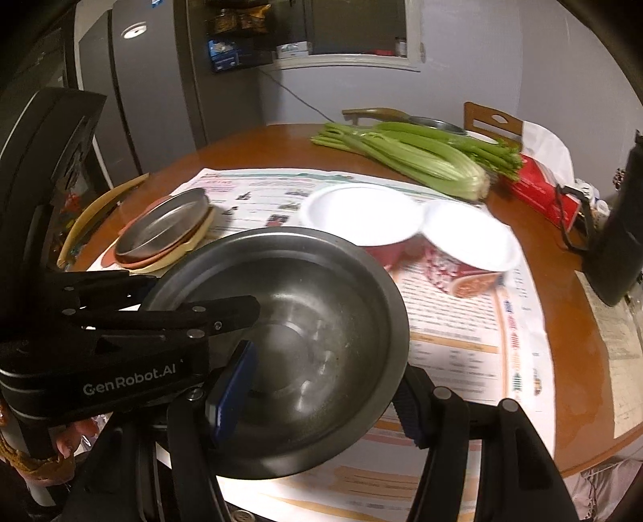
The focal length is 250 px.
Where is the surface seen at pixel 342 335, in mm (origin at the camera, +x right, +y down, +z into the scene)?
(14, 32, 141)

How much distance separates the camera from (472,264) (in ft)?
0.517

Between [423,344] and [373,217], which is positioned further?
[373,217]

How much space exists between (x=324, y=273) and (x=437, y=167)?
11.85 inches

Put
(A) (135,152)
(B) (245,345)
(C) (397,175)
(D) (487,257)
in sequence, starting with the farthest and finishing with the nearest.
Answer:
(A) (135,152), (C) (397,175), (D) (487,257), (B) (245,345)

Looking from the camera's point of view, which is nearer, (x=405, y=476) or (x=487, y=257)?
(x=405, y=476)

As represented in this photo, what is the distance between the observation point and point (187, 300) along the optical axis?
14.0 cm

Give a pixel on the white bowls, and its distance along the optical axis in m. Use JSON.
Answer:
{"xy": [362, 219], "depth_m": 0.243}

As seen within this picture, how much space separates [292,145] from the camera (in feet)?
1.723

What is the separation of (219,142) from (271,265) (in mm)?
682

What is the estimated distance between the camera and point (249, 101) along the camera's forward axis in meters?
1.093

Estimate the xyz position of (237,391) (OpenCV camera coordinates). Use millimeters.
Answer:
(-32, 44, 87)

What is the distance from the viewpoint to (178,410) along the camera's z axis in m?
0.064

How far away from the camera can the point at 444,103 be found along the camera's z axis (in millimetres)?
973

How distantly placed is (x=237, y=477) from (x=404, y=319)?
0.316ft

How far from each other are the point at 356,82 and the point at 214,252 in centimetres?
142.7

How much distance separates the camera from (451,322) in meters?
0.184

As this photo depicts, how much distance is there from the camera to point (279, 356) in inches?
5.66

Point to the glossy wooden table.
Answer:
(563,321)
